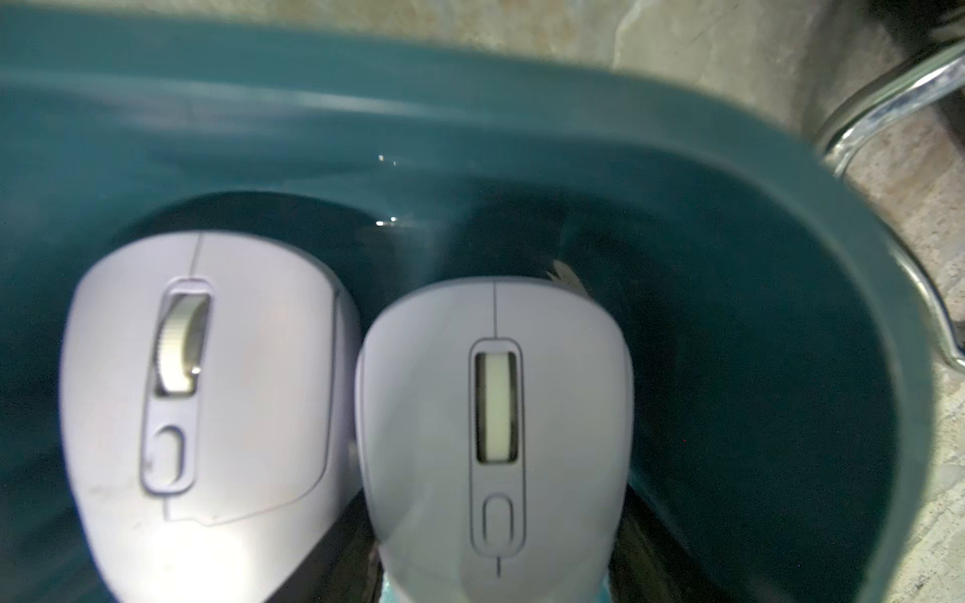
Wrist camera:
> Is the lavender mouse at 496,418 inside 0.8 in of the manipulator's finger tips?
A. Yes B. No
B
